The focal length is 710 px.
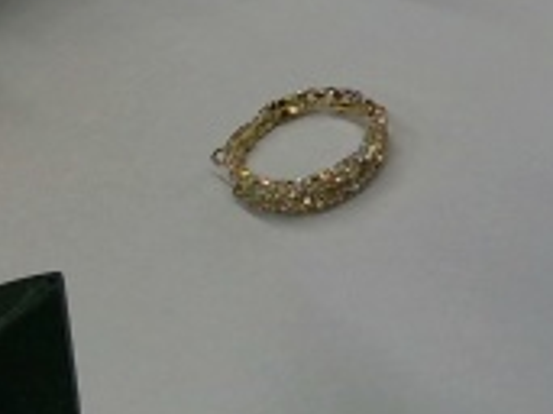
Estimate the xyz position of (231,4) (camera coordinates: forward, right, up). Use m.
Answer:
(0.262, -0.016, 0.073)

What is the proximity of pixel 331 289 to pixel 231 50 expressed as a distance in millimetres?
112

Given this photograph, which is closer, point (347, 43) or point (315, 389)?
point (315, 389)

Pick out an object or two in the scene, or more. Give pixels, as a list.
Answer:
- bracelet [305,150]

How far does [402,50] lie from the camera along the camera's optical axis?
8.50 inches

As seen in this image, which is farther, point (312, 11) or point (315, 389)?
point (312, 11)

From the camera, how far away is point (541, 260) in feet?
0.488

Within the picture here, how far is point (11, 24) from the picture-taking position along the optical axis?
0.298 metres

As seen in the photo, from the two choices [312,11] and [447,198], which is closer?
[447,198]

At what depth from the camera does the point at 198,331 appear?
161 millimetres

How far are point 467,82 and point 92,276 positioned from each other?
0.377 ft

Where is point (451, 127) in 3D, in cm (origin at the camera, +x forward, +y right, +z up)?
(18.6, 4.7, 2.1)

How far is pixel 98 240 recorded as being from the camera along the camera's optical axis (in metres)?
0.192

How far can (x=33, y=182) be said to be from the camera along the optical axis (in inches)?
8.59

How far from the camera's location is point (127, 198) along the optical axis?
201 mm

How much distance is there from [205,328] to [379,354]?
42 millimetres

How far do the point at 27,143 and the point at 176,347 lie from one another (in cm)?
10.6

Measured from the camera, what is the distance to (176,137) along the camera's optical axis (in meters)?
0.215
